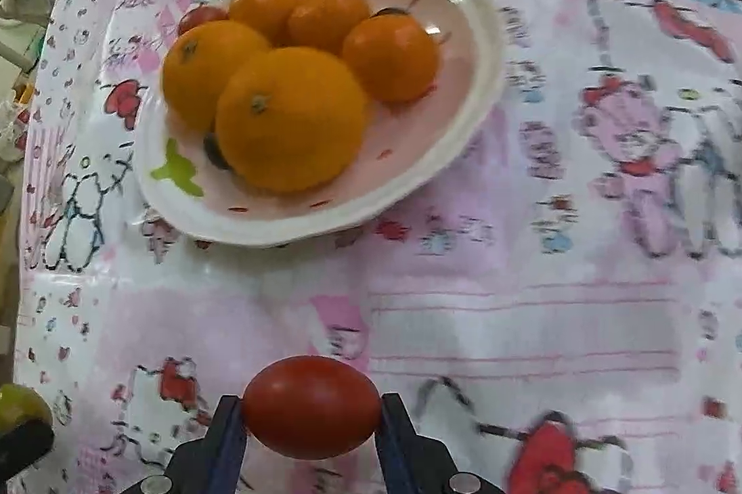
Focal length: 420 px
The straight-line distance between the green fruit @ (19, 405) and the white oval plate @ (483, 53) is 24.9 centimeters.
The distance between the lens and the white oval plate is 14.1 centimeters.
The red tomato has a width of 4.0 centimeters.
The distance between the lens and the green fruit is 14.7 centimeters.
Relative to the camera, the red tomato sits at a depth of 10.9 centimeters.
